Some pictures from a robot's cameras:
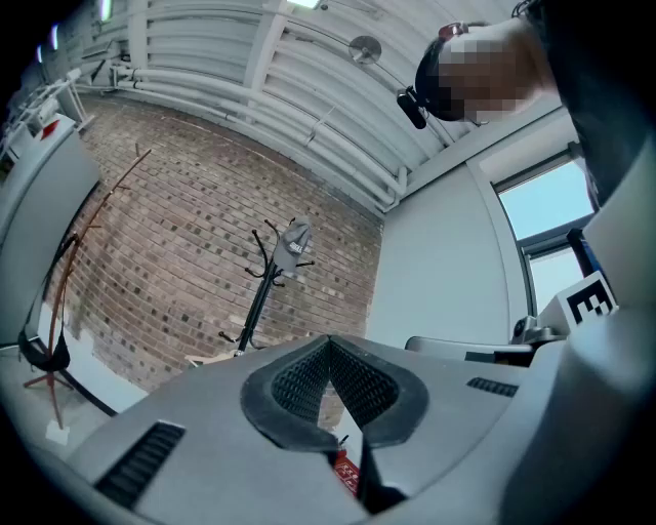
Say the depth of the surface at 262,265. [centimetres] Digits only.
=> 101.8
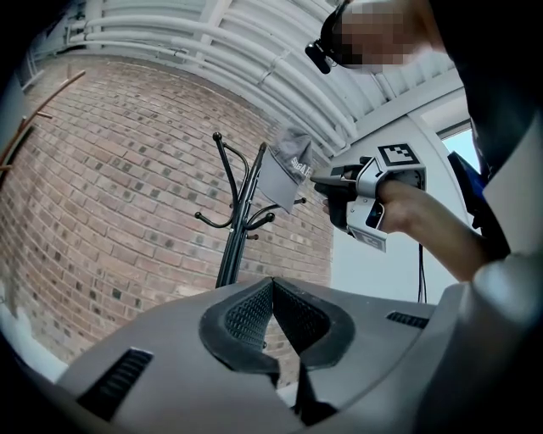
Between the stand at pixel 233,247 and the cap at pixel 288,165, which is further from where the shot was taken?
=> stand
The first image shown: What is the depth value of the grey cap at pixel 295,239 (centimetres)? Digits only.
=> 67.5
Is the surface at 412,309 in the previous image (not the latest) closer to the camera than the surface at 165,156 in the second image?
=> No
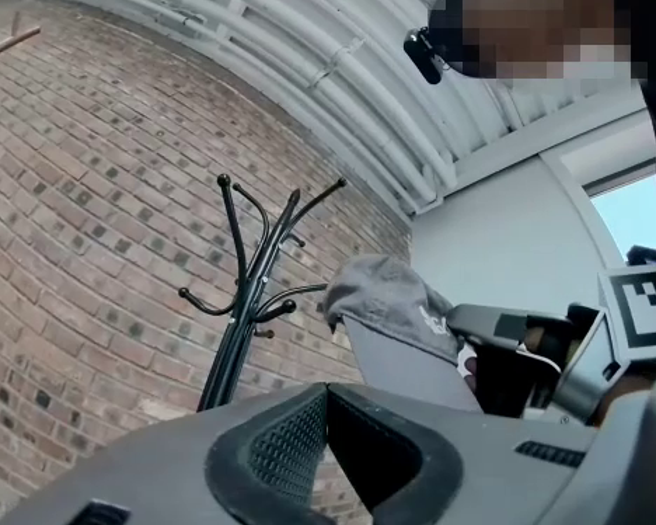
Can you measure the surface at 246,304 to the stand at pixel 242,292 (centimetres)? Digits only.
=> 2.2
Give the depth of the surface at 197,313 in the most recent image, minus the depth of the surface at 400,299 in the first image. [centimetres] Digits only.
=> -66.3
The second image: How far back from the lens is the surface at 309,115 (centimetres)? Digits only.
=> 95.4
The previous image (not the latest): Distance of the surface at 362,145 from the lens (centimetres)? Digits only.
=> 123.5
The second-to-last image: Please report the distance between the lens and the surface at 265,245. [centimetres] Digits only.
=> 71.3
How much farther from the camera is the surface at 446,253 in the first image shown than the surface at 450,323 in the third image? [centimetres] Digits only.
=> 87.3
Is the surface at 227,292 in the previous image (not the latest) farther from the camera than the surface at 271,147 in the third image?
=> No
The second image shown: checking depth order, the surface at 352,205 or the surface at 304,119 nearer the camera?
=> surface at 352,205
